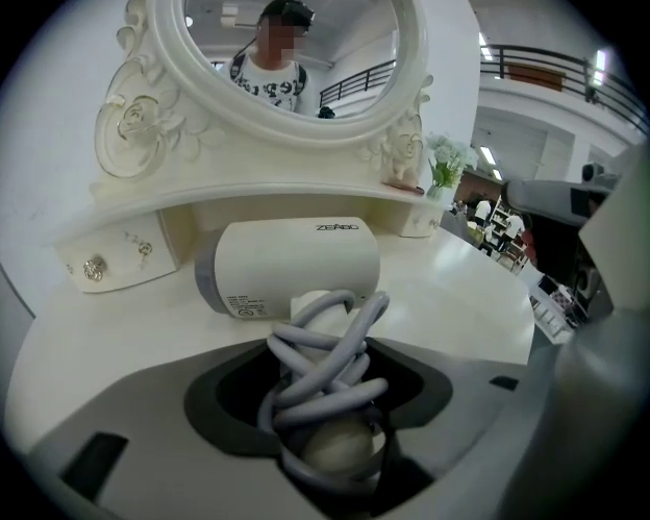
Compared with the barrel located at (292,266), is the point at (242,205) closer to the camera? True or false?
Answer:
false
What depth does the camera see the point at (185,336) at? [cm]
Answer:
approximately 9.7 cm
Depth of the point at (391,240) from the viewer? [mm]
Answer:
approximately 301 mm
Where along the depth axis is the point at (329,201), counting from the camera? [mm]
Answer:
approximately 296 mm
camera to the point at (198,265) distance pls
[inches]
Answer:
approximately 3.5 in
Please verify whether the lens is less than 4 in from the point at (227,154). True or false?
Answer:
false
